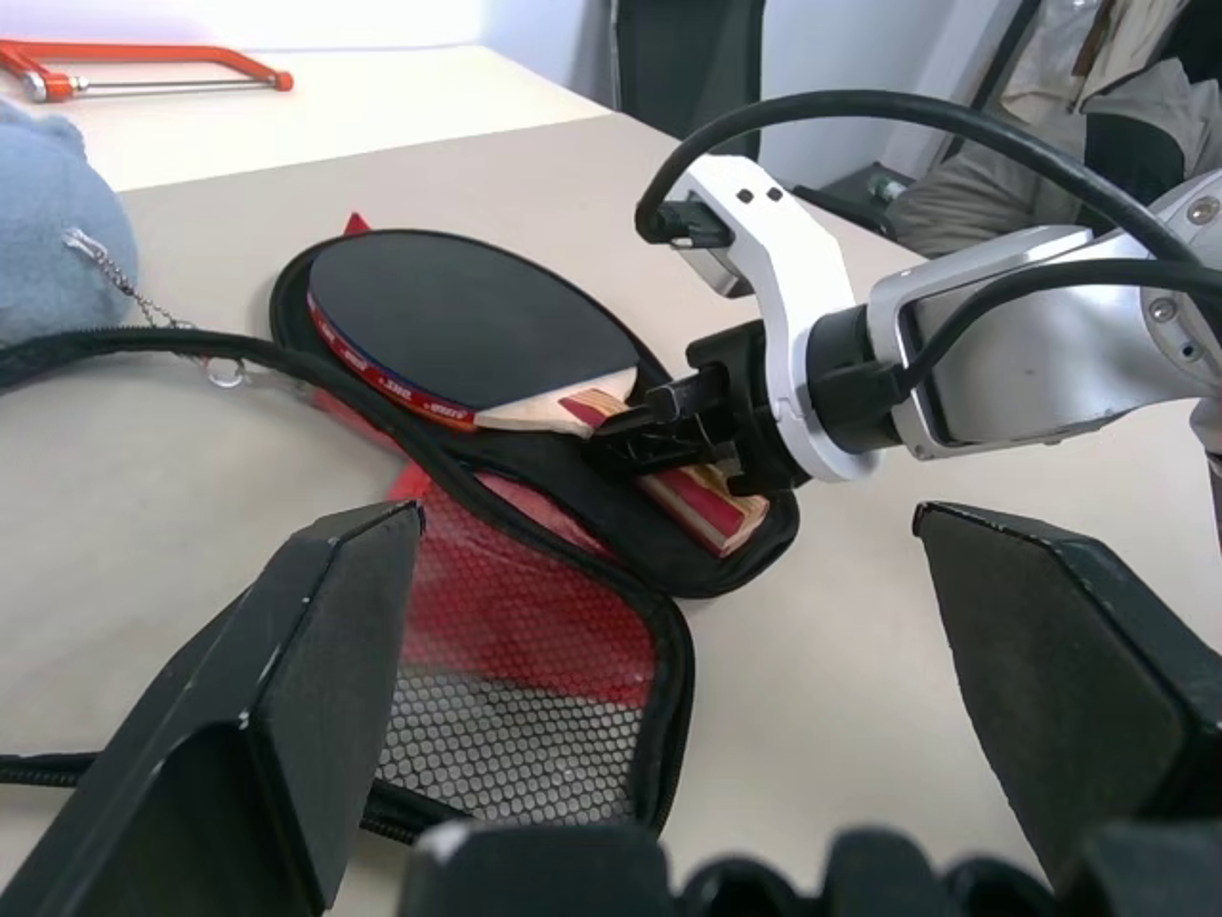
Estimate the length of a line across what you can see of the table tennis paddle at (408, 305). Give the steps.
True size ≈ 15.0 cm
Opposite edges: (315, 258), (581, 392)
Size in the image = √((581 − 315)² + (392 − 258)²) = 298 px
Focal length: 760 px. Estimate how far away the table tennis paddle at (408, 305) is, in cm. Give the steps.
Distance from the camera = focal length × true size ÷ size in the image = 760 × 15.0 ÷ 298 = 38.3 cm
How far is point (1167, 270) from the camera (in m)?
0.164
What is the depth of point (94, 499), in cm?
25.3
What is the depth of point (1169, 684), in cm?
6.0
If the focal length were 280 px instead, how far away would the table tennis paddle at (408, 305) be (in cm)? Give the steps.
Distance from the camera = focal length × true size ÷ size in the image = 280 × 15.0 ÷ 298 = 14.1 cm
